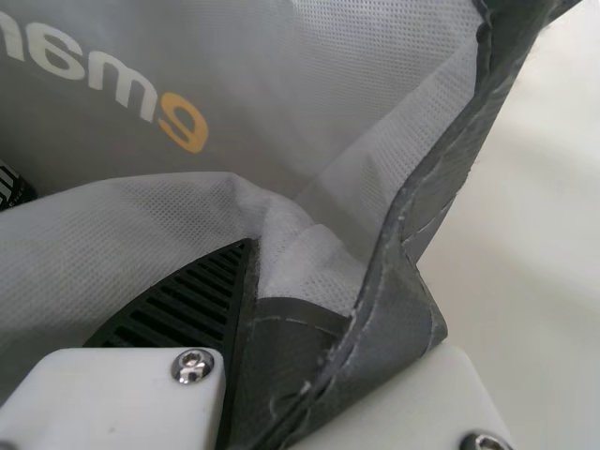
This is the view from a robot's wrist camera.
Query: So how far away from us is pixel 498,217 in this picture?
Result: Estimated at 29.2 cm.
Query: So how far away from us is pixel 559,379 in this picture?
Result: Estimated at 23.8 cm.
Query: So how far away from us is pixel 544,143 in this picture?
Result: Estimated at 32.3 cm.
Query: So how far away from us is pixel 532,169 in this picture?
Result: Estimated at 31.1 cm.
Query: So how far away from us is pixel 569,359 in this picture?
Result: Estimated at 24.3 cm.
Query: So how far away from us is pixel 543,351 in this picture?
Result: Estimated at 24.6 cm.
